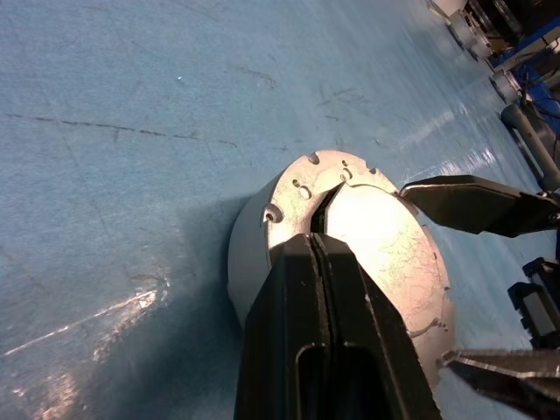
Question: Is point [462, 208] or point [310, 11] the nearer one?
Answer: point [462, 208]

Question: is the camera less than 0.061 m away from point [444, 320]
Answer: no

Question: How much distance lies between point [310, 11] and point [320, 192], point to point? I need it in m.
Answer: 0.216

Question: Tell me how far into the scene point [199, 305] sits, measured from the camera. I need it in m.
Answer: 0.116

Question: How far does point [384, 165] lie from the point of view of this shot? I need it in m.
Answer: 0.248

